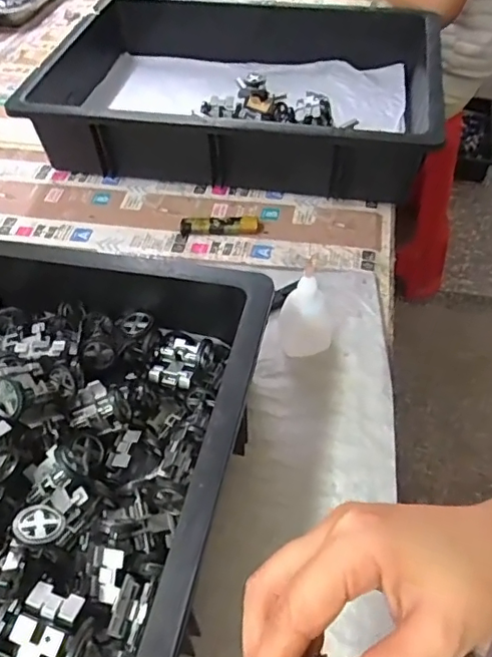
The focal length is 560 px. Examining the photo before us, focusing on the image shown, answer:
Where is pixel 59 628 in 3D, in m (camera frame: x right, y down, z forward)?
(-0.094, 0.151, 0.290)

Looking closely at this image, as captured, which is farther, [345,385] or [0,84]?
[0,84]

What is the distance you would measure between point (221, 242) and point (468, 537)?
402mm

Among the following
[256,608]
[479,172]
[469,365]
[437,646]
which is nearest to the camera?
[437,646]

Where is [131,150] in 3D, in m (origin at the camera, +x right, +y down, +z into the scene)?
(-0.121, -0.189, 0.589)

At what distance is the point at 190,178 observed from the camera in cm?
60.9

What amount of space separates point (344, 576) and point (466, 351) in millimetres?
1245

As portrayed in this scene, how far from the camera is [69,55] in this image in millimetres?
679

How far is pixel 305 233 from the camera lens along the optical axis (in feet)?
1.858

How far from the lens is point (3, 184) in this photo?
25.13 inches

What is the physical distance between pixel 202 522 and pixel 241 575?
0.091 metres

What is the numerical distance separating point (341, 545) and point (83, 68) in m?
0.679

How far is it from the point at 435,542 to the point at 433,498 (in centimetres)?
101.0

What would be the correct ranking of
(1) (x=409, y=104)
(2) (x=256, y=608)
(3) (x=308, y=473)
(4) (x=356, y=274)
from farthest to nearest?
(1) (x=409, y=104)
(4) (x=356, y=274)
(3) (x=308, y=473)
(2) (x=256, y=608)

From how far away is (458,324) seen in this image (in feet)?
4.601

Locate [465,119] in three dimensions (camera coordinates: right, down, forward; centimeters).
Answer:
(73.0, -69.3, 181.9)

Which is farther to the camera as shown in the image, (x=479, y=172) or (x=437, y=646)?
(x=479, y=172)

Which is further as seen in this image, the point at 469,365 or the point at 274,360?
the point at 469,365

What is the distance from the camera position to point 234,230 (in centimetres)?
56.8

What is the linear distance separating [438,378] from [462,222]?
0.561 m

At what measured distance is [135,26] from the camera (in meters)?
0.758

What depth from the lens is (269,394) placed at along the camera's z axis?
0.448 m

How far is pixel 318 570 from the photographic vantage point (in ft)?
0.681
